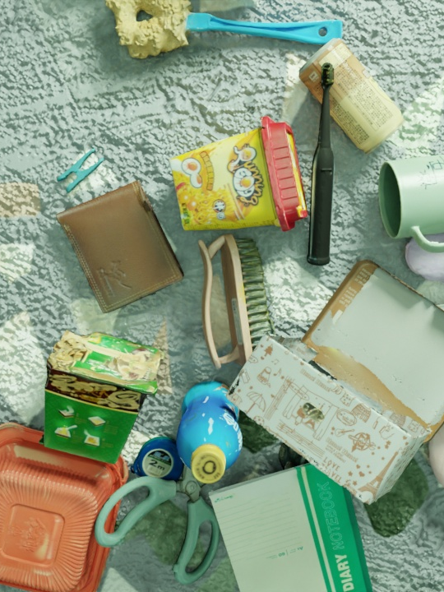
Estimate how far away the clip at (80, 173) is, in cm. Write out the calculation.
Endpoints: (65, 191), (103, 157)
True size ≈ 5.5 cm
Size in pixels = √((103 - 65)² + (191 - 157)²) = 51 px
Focal length ≈ 750 px
Depth = focal length × true size / size in pixels = 750 × 5.5 / 51 = 80.9 cm
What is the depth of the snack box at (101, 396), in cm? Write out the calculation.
Endpoints: (112, 336), (81, 456)
True size ≈ 13.3 cm
Size in pixels = √((112 - 81)² + (456 - 336)²) = 124 px
Depth = focal length × true size / size in pixels = 750 × 13.3 / 124 = 80.4 cm
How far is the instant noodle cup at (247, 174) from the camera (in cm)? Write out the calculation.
Endpoints: (170, 174), (300, 174)
True size ≈ 13.6 cm
Size in pixels = 300 - 170 = 130 px
Depth = focal length × true size / size in pixels = 750 × 13.6 / 130 = 78.5 cm
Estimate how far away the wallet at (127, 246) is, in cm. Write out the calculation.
Endpoints: (97, 196), (146, 296)
True size ≈ 12.2 cm
Size in pixels = √((146 - 97)² + (296 - 196)²) = 111 px
Depth = focal length × true size / size in pixels = 750 × 12.2 / 111 = 82.4 cm
